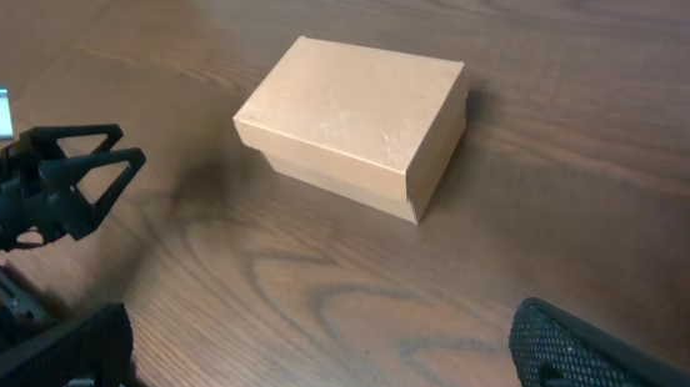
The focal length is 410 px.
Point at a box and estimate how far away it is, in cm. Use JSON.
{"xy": [351, 114], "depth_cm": 38.0}
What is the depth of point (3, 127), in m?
0.31
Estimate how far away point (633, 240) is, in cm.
34.8
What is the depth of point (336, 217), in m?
0.45
